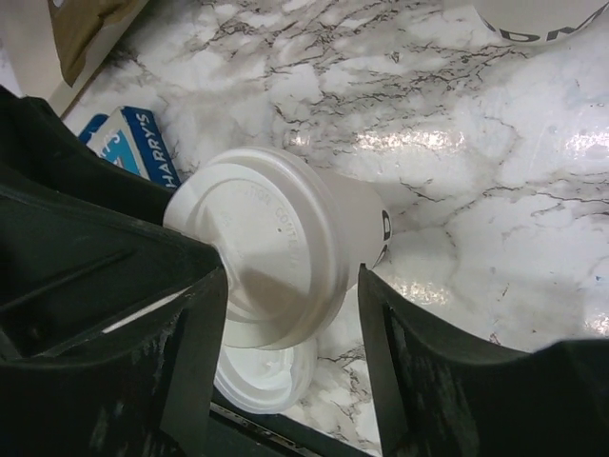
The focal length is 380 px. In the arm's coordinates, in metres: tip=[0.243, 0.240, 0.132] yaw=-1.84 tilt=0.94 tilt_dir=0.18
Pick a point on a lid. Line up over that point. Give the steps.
Lid: at (257, 204)
Where the gripper would land: (291, 279)
Error right in the image ≈ -0.014 m
Error up in the image ≈ 0.030 m
Image right, in the arm's axes = (cos(yaw), sin(yaw)) = (cos(-1.84), sin(-1.84)) = (-0.266, -0.964)
Image up, in the arm's axes = (-sin(yaw), cos(yaw)) = (0.964, -0.266)
Move = error right · image right + error up · image up = -0.014 · (-0.266, -0.964) + 0.030 · (0.964, -0.266) = (0.033, 0.006) m
Goal = tip + move = (0.243, 0.240) + (0.033, 0.006) = (0.276, 0.246) m
Length of the move = √(0.033² + 0.006²) = 0.034 m
Lined up before moving (within 0.02 m)? 0.034 ≥ 0.02, so no
